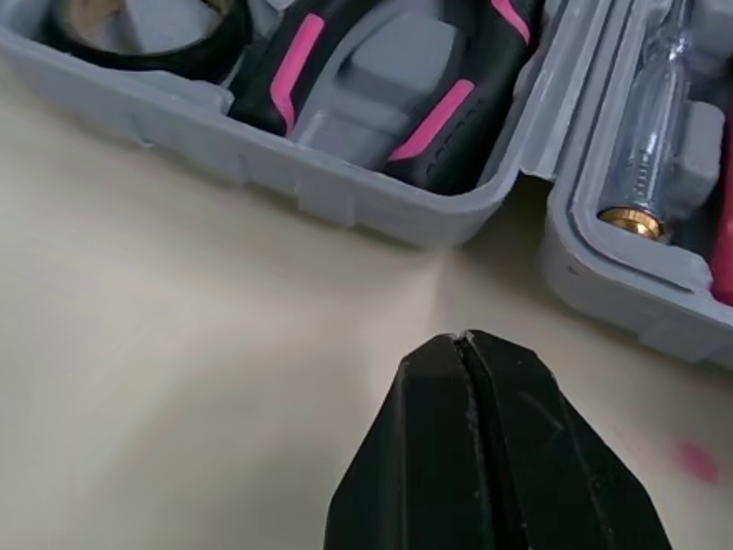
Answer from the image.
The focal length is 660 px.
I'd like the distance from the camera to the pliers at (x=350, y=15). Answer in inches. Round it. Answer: Somewhere near 6 inches.
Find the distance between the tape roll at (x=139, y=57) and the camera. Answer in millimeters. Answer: It's roughly 135 millimeters from the lens.
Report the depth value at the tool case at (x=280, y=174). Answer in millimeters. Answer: About 129 millimeters from the camera.
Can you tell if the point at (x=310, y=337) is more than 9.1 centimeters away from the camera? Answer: Yes
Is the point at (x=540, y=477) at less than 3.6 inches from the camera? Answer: Yes
